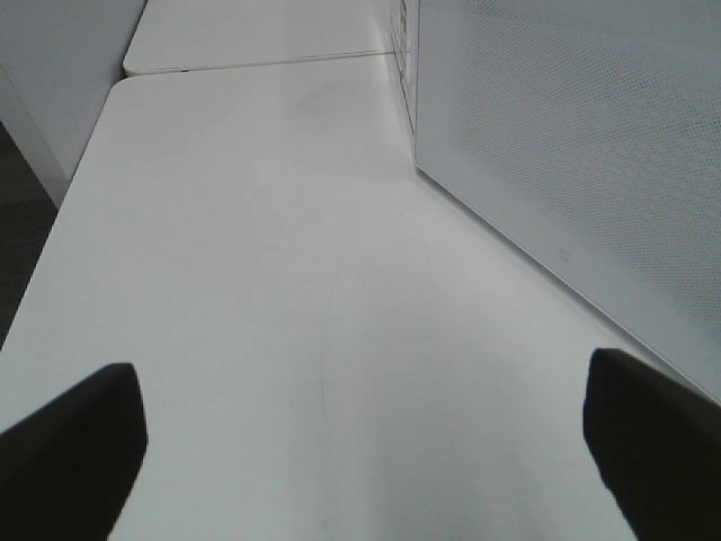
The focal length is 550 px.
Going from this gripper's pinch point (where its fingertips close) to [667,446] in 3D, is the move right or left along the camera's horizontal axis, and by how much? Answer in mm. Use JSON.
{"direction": "right", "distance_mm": 51}

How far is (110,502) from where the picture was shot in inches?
4.17

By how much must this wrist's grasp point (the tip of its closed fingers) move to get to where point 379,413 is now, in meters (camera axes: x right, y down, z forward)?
(0.014, 0.082, 0.258)

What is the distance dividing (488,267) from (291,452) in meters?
0.215

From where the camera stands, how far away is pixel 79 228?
0.531 meters

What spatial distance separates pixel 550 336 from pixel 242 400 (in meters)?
0.228

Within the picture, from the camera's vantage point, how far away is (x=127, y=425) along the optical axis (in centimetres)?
11.3

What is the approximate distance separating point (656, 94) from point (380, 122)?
349mm

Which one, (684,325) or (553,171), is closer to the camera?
(684,325)

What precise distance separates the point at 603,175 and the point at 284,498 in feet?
0.928

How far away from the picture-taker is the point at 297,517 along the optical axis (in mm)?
335

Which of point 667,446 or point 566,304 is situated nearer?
point 667,446

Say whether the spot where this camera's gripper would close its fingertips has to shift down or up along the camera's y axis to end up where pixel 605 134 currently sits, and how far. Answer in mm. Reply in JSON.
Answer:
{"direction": "up", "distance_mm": 99}

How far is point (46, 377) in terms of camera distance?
418mm

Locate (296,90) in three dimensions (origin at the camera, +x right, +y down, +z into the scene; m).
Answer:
(-0.074, -0.187, 0.671)

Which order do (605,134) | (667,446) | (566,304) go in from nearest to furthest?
(667,446), (605,134), (566,304)

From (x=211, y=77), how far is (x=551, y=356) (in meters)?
0.537

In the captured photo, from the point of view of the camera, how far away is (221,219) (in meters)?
0.526

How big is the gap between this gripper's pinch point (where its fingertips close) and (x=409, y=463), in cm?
25.7

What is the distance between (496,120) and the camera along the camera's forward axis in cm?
41.5

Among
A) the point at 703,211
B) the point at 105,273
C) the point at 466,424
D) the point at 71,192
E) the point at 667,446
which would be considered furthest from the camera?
the point at 71,192

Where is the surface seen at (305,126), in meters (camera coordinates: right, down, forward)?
(-0.059, -0.133, 0.621)

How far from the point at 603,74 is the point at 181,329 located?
1.130ft

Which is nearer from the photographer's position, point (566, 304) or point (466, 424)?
point (466, 424)

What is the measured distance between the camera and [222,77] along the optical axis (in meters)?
0.708

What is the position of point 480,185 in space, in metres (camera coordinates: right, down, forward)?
(0.103, -0.051, 0.471)

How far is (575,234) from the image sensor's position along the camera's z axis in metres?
0.401
